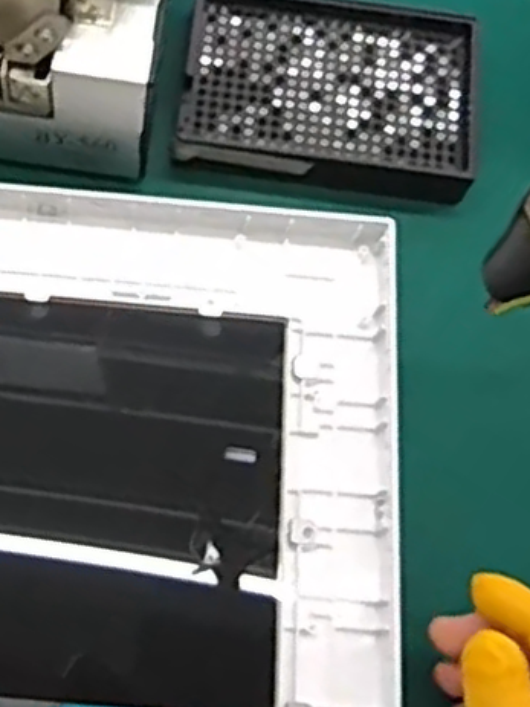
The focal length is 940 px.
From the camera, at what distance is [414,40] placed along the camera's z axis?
18.66 inches

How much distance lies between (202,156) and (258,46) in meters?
0.07

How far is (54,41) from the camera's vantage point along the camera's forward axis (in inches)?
14.11

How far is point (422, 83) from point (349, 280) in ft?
0.37

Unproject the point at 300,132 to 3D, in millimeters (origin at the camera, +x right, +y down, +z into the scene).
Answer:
(15, -103, 447)

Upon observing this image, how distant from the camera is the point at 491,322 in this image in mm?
439

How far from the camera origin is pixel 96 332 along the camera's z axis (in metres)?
0.94

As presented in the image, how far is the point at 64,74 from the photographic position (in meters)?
0.36

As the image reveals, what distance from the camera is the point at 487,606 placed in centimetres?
35.5

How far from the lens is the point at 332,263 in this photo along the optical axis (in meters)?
0.43

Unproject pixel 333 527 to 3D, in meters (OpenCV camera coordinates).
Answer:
(0.027, 0.070, 0.387)

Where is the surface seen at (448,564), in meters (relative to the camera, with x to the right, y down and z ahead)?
(0.074, 0.087, 0.404)

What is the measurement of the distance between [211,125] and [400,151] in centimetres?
8.9

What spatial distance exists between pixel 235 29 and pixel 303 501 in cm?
22.8

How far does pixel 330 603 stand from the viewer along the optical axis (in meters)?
0.38

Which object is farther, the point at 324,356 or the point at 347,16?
the point at 347,16

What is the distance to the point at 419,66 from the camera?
0.47 m

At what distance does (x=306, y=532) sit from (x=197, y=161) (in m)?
0.18
